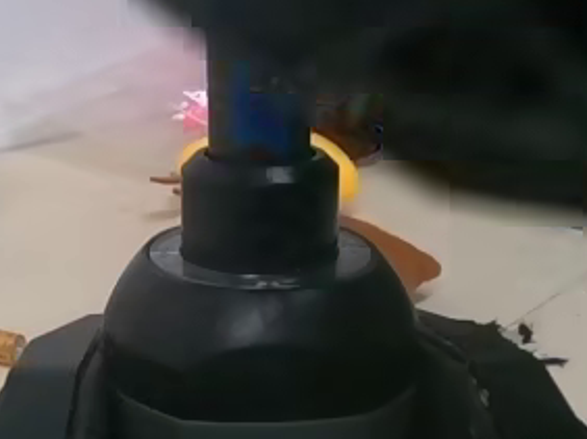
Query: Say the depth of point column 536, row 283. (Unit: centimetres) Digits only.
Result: 44.2
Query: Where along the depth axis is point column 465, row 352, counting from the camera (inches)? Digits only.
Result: 3.2
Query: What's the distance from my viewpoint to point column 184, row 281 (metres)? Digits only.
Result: 0.080
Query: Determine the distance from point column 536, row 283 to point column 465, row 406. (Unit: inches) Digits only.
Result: 15.0
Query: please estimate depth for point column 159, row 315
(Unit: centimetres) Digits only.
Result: 7.8
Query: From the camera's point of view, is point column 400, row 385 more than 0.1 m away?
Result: No.
